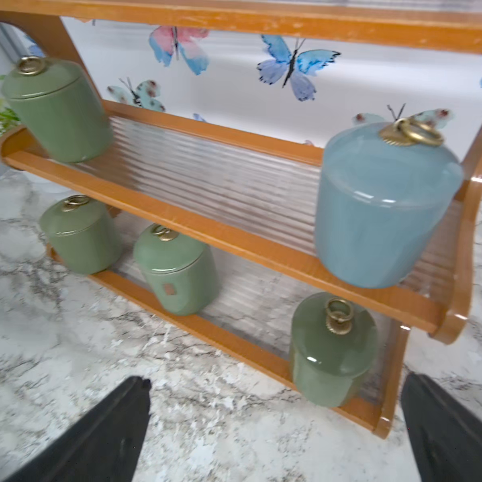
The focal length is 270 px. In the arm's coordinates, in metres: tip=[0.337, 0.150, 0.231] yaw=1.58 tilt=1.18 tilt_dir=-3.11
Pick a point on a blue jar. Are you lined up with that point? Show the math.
Blue jar: at (392, 176)
Going straight down, the gripper lands at: (287, 457)
Error right in the image ~ 0.058 m
Error up in the image ~ 0.089 m
Image right, in the arm's axes = (cos(yaw), sin(yaw)) = (cos(1.58), sin(1.58)) = (-0.009, 1.000)
Image up, in the arm's axes = (-sin(yaw), cos(yaw)) = (-1.000, -0.009)
Move = error right * image right + error up * image up = 0.058 * (-0.009, 1.000) + 0.089 * (-1.000, -0.009) = (-0.090, 0.057) m
New position = tip + move = (0.337, 0.150) + (-0.090, 0.057) = (0.247, 0.207) m
Length of the move = sqrt((-0.090)**2 + 0.057**2) = 0.107 m
Lined up (within 0.02 m)? 0.107 >= 0.02, so no
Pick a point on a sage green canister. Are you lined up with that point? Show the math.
Sage green canister: at (49, 94)
Going straight down, the gripper lands at: (287, 457)
Error right in the image ~ -0.212 m
Error up in the image ~ 0.234 m
Image right, in the arm's axes = (cos(yaw), sin(yaw)) = (cos(1.58), sin(1.58)) = (-0.009, 1.000)
Image up, in the arm's axes = (-sin(yaw), cos(yaw)) = (-1.000, -0.009)
Move = error right * image right + error up * image up = -0.212 * (-0.009, 1.000) + 0.234 * (-1.000, -0.009) = (-0.232, -0.214) m
New position = tip + move = (0.337, 0.150) + (-0.232, -0.214) = (0.105, -0.064) m
Length of the move = sqrt((-0.232)**2 + (-0.214)**2) = 0.316 m
Lined up (within 0.02 m)? 0.316 >= 0.02, so no
